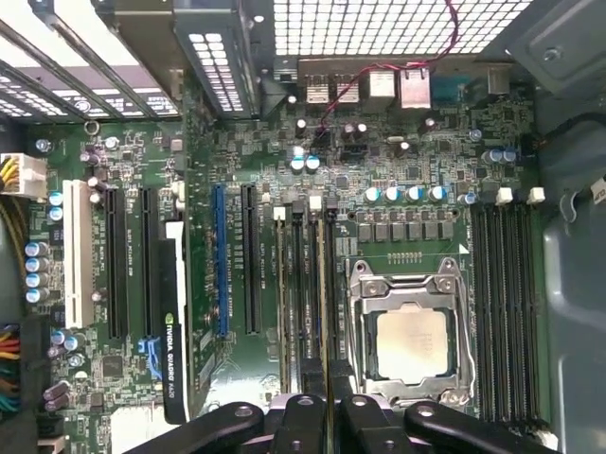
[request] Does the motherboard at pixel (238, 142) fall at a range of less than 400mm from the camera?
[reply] Yes
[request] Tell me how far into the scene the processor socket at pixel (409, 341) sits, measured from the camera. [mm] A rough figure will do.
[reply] 227mm
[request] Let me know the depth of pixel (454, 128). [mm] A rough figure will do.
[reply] 240mm
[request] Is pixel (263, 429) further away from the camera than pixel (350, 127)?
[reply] No
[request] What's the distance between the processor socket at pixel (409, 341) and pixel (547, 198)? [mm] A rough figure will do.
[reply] 127mm
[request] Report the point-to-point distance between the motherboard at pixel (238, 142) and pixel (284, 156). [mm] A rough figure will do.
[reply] 30mm
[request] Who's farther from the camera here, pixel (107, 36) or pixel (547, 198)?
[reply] Pixel (547, 198)
